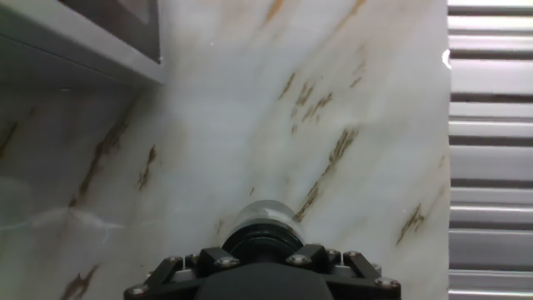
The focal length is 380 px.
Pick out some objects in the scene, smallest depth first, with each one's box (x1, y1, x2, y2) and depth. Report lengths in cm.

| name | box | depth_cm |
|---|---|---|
| gray metal box | [0, 0, 166, 88] | 18.8 |
| silver slatted metal rack | [448, 0, 533, 300] | 34.8 |

